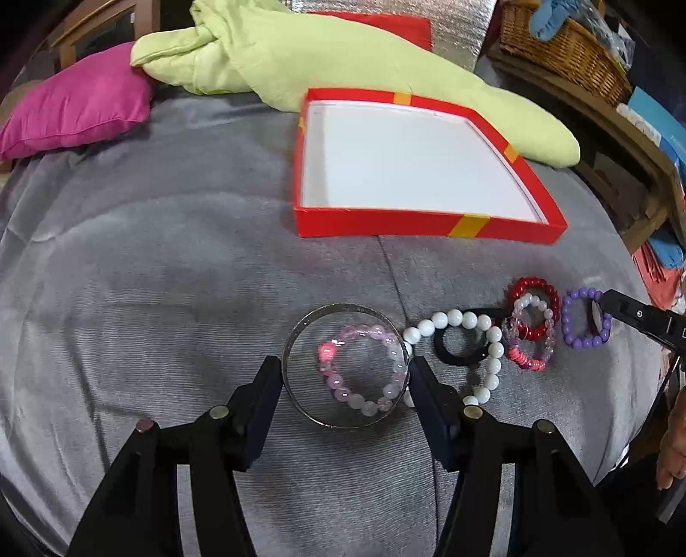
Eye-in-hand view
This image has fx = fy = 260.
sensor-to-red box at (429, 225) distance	18.6 centimetres
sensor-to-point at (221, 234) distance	17.7 centimetres
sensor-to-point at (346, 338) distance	14.5 centimetres
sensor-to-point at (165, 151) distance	25.4 centimetres
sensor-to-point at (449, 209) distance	21.2 centimetres
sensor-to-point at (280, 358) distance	13.4 centimetres
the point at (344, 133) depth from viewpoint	27.4 centimetres
